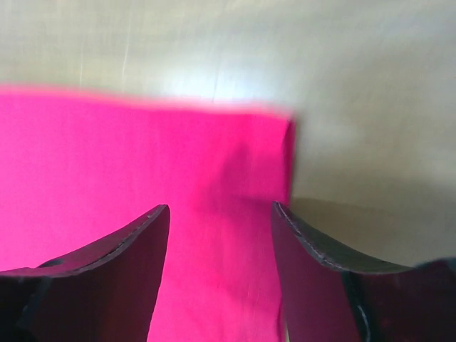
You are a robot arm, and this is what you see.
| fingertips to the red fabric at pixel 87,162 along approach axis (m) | 0.072 |
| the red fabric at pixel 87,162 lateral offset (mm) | 109 left |
